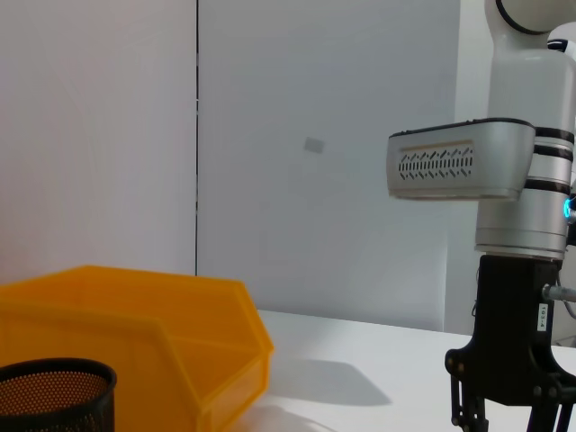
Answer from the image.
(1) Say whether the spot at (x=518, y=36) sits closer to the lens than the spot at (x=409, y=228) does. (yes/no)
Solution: Yes.
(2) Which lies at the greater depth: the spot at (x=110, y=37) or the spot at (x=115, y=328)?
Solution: I think the spot at (x=110, y=37).
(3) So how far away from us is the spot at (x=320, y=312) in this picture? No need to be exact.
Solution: Around 86 cm.
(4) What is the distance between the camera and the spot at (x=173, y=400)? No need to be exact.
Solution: The camera is 39 cm from the spot at (x=173, y=400).
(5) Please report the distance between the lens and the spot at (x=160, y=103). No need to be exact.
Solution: That's 79 cm.
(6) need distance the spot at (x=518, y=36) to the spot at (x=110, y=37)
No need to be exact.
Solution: approx 48 cm
